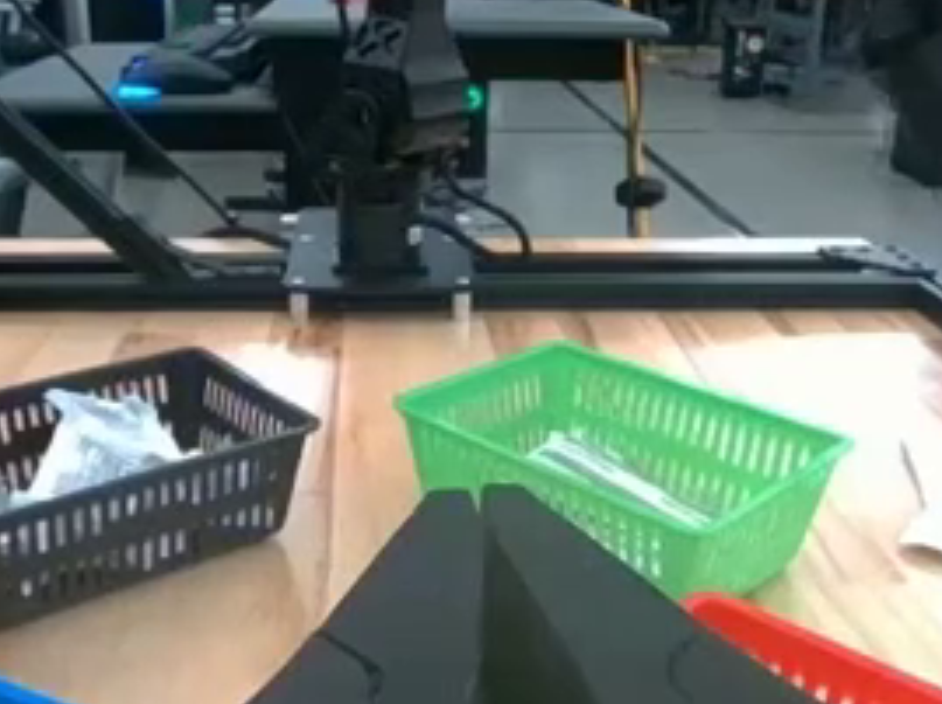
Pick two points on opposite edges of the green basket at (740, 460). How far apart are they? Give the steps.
True span ≈ 17.0 cm
Edge pixels: (404, 392), (803, 533)
Apparent span = √((803 − 404)² + (533 − 392)²) = 423 px
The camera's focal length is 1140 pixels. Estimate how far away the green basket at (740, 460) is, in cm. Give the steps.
Distance = focal length × true span ÷ apparent span = 1140 × 17.0 ÷ 423 = 45.8 cm
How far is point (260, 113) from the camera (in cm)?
127.3
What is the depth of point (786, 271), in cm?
83.6
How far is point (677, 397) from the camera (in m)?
0.499
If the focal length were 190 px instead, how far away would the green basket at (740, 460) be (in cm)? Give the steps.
Distance = focal length × true span ÷ apparent span = 190 × 17.0 ÷ 423 = 7.6 cm
